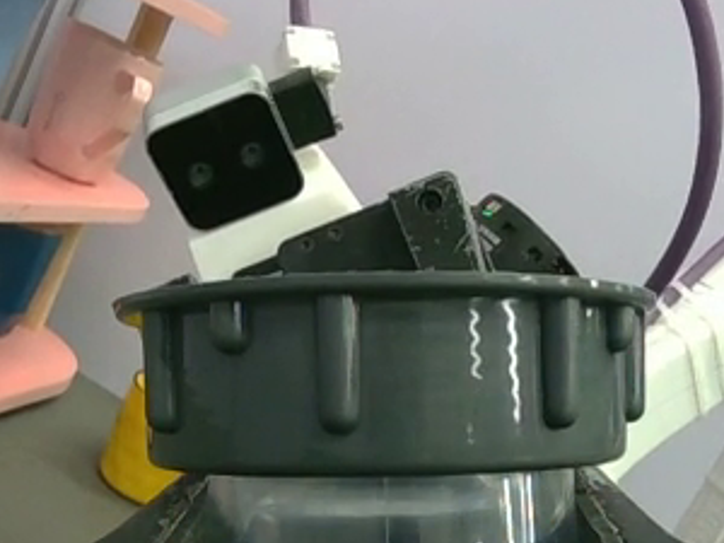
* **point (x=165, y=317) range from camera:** 11.6 cm.
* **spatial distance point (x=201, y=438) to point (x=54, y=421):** 74.2 cm.
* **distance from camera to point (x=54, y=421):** 80.5 cm.
